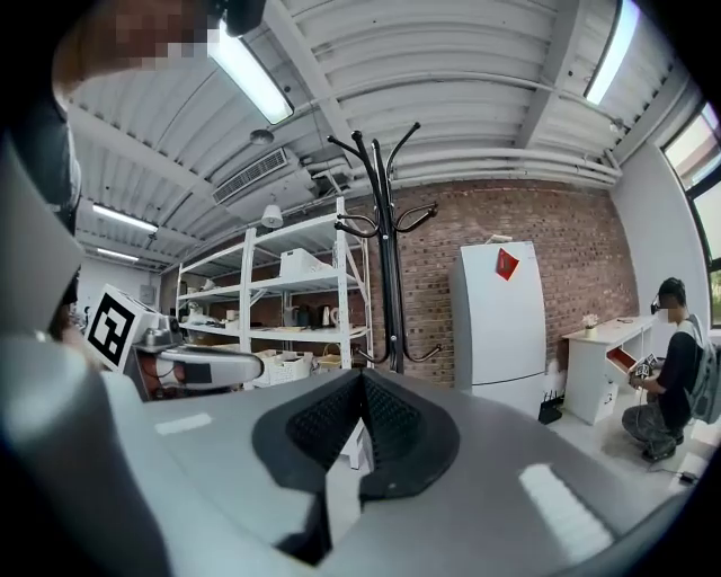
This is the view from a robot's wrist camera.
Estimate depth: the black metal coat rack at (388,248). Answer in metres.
About 0.41 meters.
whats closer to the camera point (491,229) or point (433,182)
Point (491,229).
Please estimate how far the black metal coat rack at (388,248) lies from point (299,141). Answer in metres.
About 1.79 meters.
